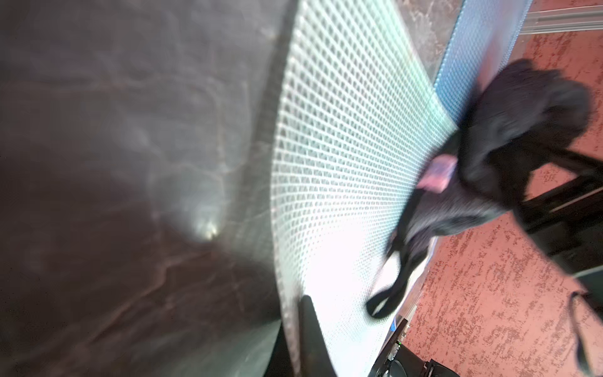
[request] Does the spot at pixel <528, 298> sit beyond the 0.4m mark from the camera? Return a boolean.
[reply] True
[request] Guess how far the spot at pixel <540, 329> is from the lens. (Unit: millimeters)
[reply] Approx. 524mm
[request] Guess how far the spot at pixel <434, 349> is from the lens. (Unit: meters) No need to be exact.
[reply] Approx. 0.67m
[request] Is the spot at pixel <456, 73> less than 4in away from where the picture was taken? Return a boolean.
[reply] False
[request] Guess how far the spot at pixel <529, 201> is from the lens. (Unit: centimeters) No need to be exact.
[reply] Approx. 17cm
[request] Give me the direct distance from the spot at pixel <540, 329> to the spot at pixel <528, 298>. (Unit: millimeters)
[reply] Approx. 68mm
